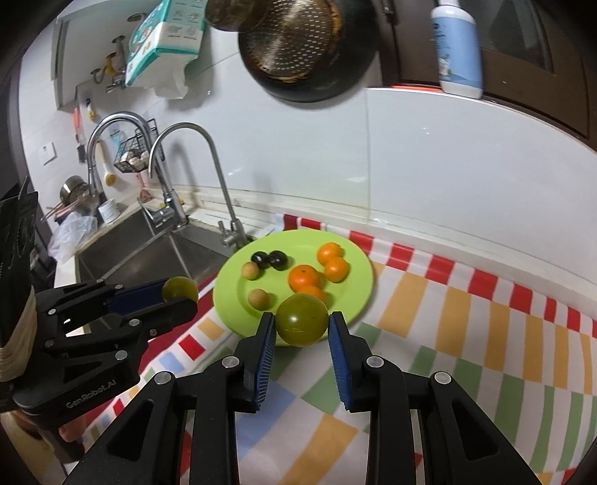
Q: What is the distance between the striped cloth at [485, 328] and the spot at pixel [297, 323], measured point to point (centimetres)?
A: 25.6
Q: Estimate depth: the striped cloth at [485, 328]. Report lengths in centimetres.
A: 20.8
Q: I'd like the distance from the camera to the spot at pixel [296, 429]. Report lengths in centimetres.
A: 16.7
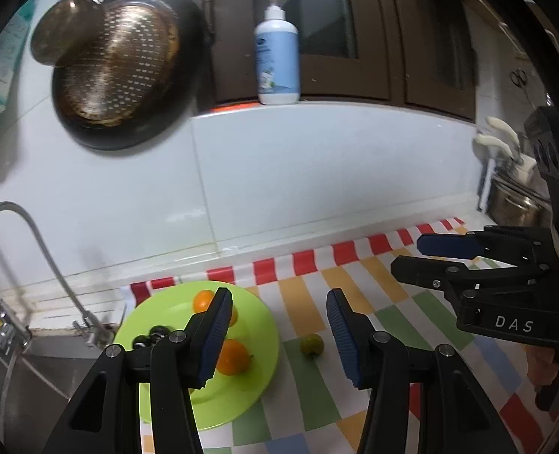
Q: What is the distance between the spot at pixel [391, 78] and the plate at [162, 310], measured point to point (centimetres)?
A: 57.1
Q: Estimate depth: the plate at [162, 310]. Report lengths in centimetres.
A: 27.8
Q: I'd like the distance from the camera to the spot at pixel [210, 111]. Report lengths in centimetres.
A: 27.8
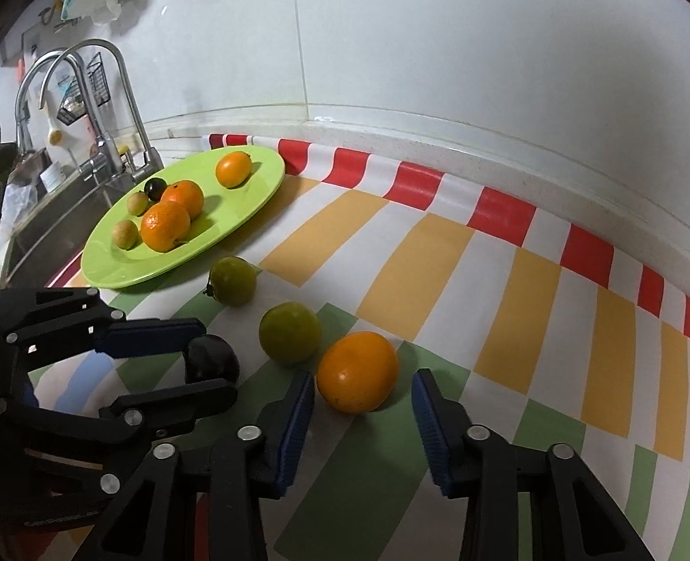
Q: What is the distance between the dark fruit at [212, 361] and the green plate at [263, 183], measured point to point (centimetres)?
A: 16.4
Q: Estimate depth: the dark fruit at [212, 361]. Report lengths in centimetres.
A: 11.6
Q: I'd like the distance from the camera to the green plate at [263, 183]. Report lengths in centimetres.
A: 23.2
